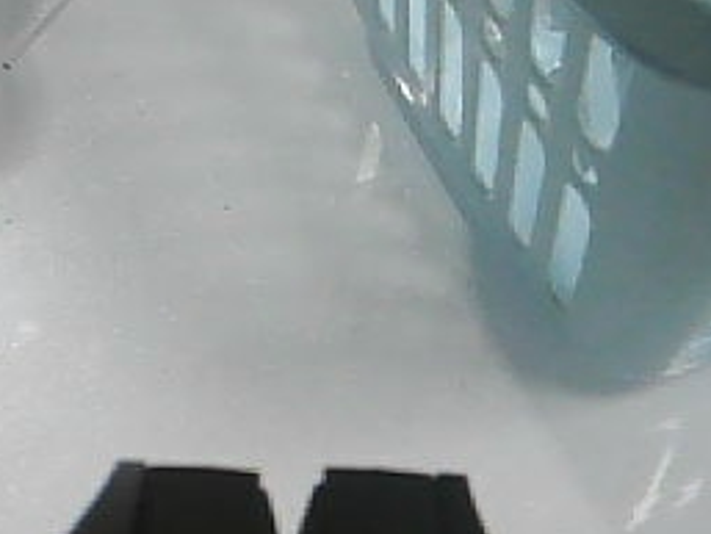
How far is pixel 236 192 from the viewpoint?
38.8 cm

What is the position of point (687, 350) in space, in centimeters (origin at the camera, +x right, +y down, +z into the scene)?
(8.1, 2.0, 33.8)

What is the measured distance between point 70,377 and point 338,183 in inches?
3.74

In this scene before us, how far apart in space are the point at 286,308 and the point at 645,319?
0.101 meters

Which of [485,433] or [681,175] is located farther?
[485,433]

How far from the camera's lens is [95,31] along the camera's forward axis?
1.362 feet

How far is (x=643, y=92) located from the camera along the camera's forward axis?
24.8 centimetres

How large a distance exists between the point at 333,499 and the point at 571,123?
0.187 m

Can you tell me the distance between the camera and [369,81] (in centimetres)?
41.0

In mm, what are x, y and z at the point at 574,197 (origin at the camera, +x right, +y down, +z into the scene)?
(49, -15, 304)

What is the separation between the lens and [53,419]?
351 millimetres

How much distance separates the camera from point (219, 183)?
390mm

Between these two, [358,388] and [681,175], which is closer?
[681,175]

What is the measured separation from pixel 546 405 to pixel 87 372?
0.122 metres

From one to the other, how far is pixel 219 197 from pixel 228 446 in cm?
7.6

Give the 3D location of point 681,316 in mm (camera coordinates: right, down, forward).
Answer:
(74, 11, 314)

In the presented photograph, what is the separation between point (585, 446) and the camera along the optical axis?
1.162ft

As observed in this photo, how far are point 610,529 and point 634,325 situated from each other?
0.185 feet

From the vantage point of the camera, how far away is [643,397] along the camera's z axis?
14.25 inches

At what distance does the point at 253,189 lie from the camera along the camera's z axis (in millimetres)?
389
